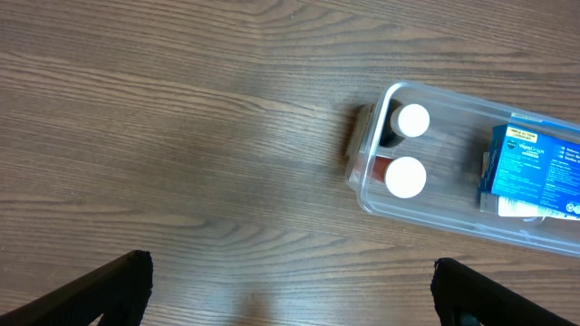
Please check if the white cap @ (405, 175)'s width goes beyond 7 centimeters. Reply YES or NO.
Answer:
NO
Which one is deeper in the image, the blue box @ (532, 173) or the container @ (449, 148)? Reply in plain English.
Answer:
The container is deeper.
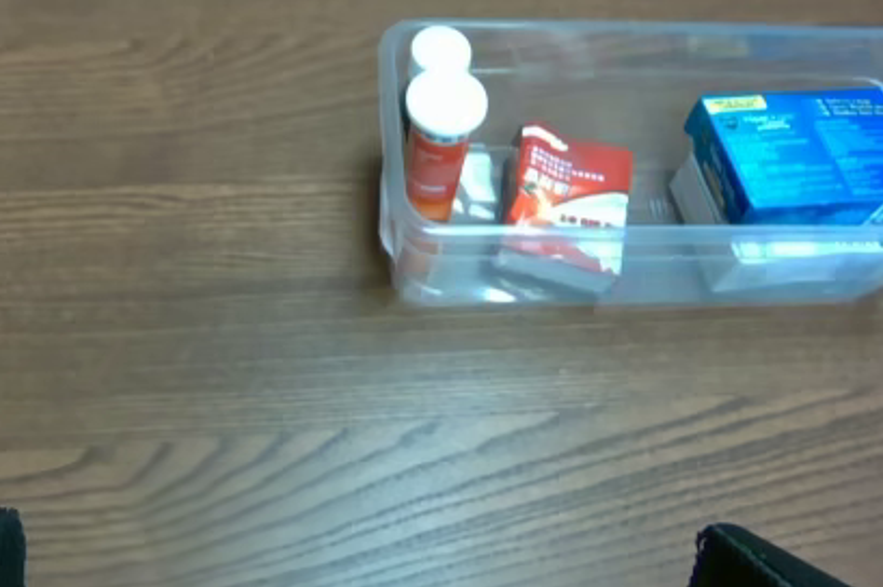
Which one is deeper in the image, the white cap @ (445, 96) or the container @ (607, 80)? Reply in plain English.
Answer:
The container is deeper.
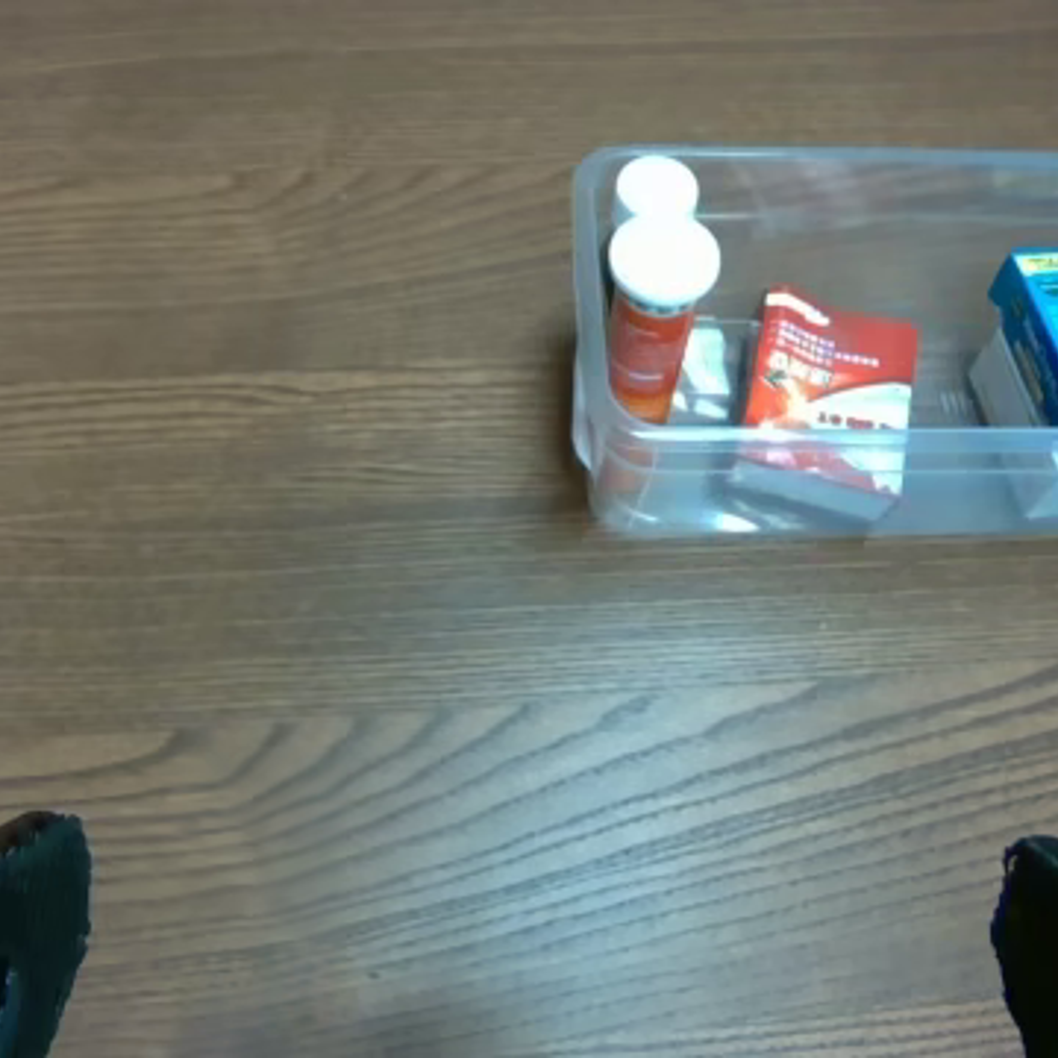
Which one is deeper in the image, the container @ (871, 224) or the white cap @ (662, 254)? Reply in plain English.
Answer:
The container is deeper.
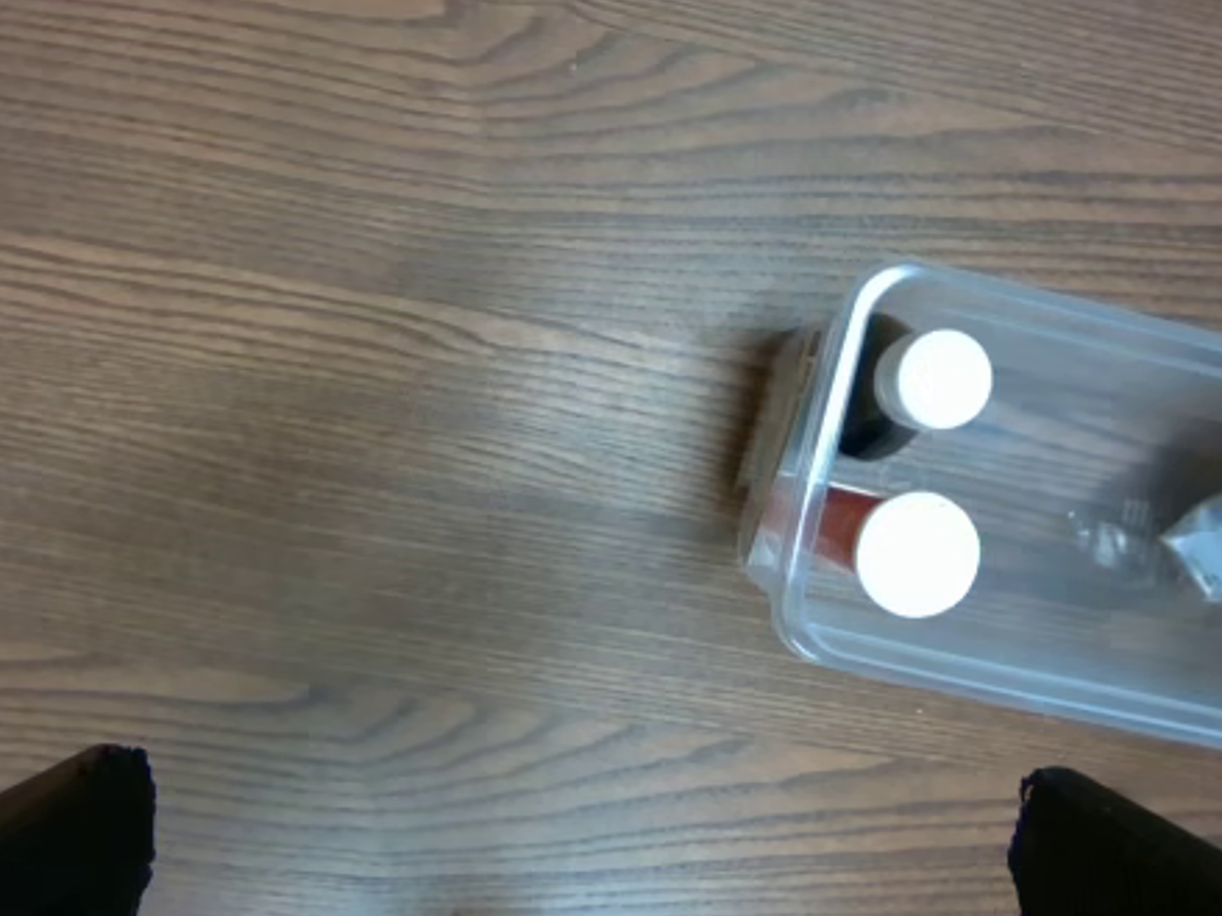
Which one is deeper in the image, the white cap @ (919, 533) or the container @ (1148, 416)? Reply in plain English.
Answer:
The container is deeper.
